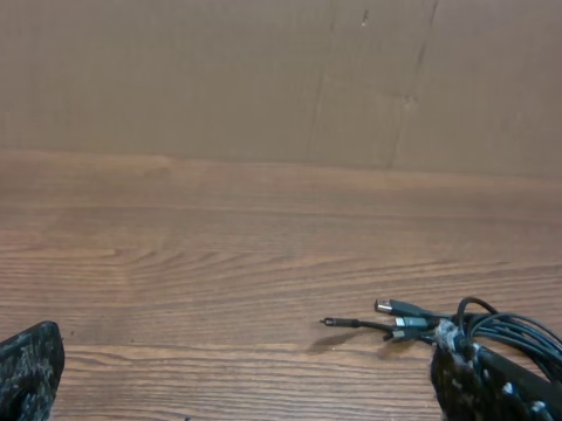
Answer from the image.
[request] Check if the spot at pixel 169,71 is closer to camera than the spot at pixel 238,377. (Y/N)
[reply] N
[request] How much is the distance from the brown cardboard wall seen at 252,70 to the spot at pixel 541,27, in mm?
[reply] 429 mm
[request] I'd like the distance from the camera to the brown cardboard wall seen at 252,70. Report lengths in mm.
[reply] 540 mm
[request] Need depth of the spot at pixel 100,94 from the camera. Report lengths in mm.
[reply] 518 mm
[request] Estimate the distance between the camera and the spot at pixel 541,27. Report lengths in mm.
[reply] 582 mm
